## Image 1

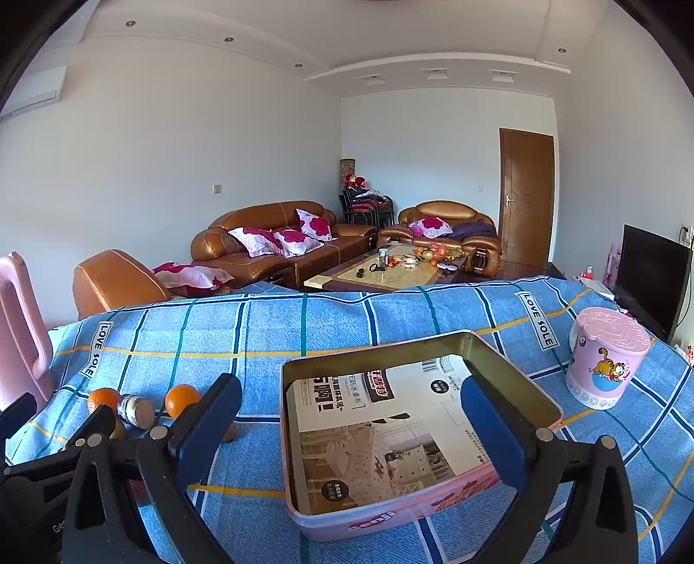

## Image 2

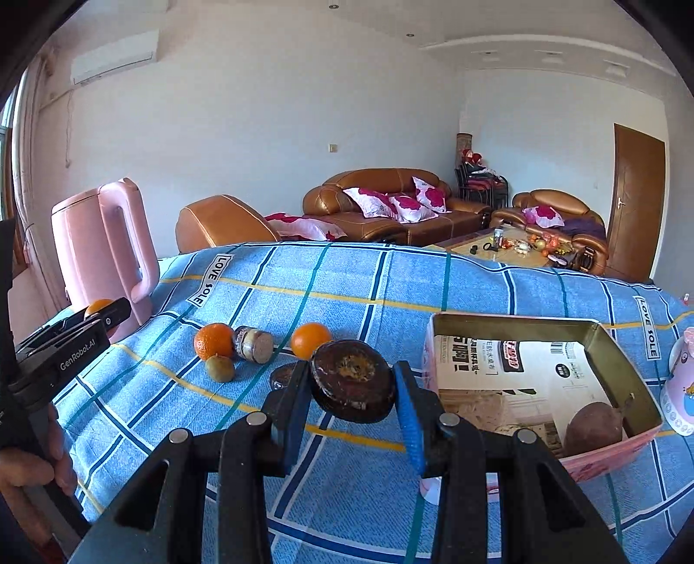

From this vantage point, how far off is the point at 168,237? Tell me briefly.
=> Roughly 1.78 m.
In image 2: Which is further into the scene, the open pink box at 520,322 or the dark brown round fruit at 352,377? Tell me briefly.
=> The open pink box is further.
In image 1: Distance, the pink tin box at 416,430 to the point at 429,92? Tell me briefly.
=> I get 4.73 m.
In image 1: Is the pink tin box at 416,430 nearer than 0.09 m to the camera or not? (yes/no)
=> No.
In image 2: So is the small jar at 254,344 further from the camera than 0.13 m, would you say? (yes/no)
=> Yes.
